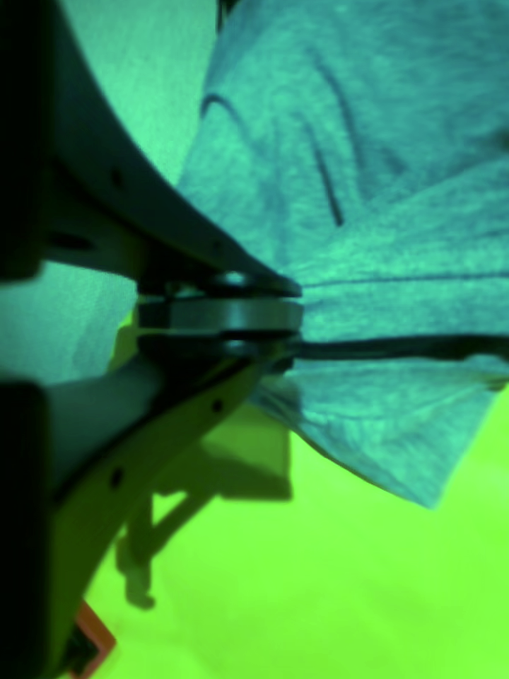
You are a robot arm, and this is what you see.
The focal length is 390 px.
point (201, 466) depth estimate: 19.0cm
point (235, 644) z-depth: 18.4cm
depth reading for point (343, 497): 17.2cm
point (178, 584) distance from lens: 19.2cm
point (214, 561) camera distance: 18.7cm
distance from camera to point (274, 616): 17.9cm
